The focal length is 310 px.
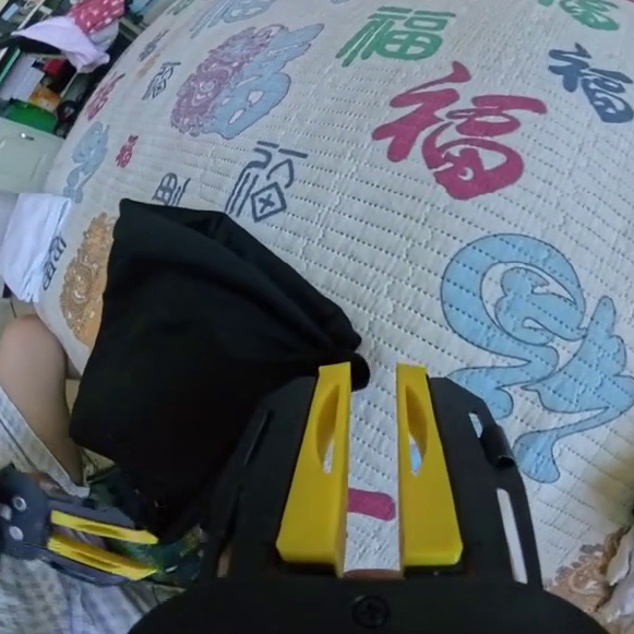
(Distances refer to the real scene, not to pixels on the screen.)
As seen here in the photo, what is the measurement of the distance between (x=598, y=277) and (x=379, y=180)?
0.497ft

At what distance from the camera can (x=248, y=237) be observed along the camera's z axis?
231 millimetres

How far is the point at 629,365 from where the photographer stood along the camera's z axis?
0.120m

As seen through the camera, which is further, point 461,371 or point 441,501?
point 461,371

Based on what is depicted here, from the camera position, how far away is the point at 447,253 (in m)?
0.169

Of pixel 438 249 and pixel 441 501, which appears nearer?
pixel 441 501

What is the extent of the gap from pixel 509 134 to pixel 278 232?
0.560ft

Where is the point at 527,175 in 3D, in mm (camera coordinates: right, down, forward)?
(123, -95, 153)

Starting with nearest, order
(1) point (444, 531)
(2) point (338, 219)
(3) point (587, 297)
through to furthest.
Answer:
(1) point (444, 531) < (3) point (587, 297) < (2) point (338, 219)

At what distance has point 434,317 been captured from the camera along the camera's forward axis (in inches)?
6.70

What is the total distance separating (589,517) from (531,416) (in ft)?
0.303

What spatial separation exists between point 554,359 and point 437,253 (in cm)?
9.4

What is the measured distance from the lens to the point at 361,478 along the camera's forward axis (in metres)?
0.182

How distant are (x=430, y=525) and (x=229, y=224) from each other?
24.1 centimetres

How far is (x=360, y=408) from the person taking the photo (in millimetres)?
186

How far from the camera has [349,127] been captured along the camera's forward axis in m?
0.207

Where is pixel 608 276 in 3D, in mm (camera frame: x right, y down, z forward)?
(171, -34, 131)

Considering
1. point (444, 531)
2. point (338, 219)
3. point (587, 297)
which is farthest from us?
point (338, 219)

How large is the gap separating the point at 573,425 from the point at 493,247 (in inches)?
4.66

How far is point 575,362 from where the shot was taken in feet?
0.442

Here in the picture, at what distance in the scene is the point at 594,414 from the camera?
12.6cm

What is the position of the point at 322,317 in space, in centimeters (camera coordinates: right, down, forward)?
(0.3, 0.0, 20.1)

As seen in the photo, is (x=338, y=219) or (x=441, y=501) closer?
(x=441, y=501)
